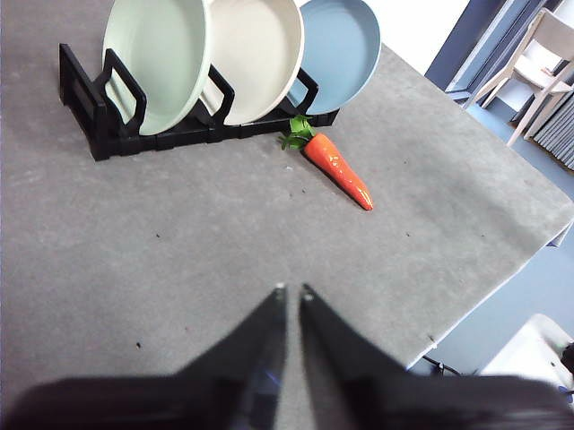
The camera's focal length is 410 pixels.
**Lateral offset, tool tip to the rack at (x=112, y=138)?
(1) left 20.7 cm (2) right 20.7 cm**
1

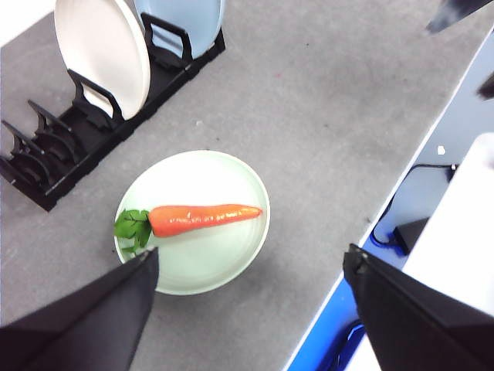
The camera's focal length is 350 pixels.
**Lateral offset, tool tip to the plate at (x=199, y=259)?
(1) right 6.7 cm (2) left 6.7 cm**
2

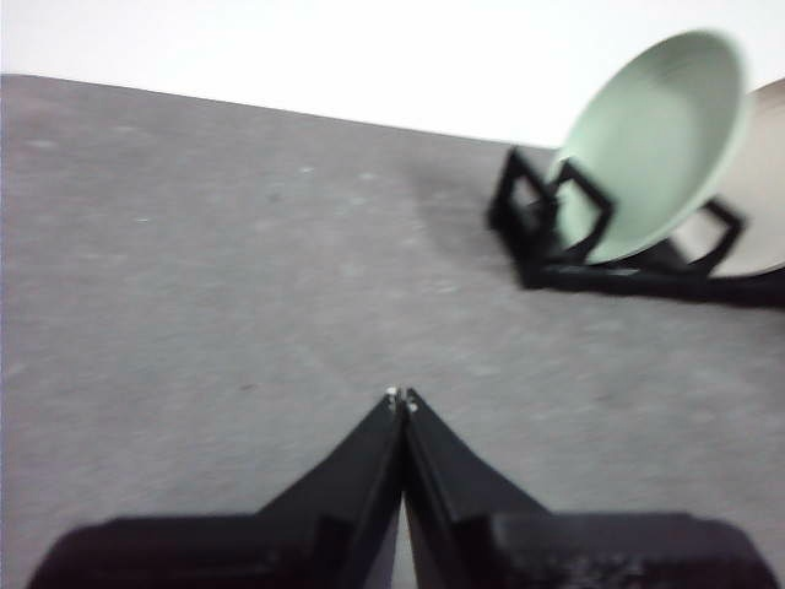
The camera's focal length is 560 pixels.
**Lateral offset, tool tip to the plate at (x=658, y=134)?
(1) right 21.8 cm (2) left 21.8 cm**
1

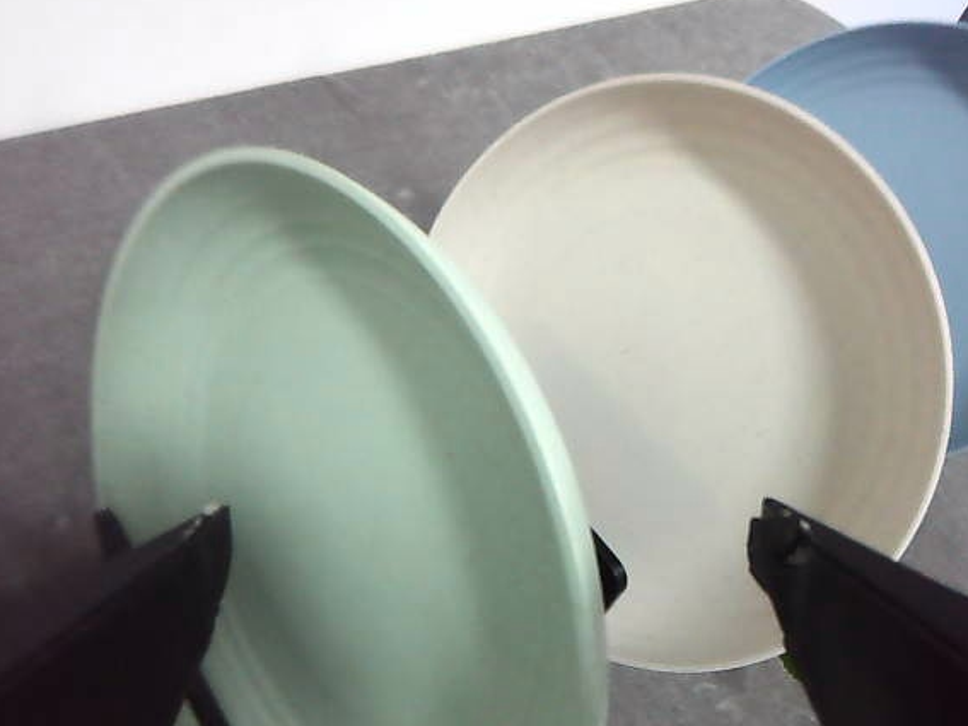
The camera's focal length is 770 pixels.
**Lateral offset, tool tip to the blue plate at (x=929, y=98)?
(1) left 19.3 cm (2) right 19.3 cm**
2

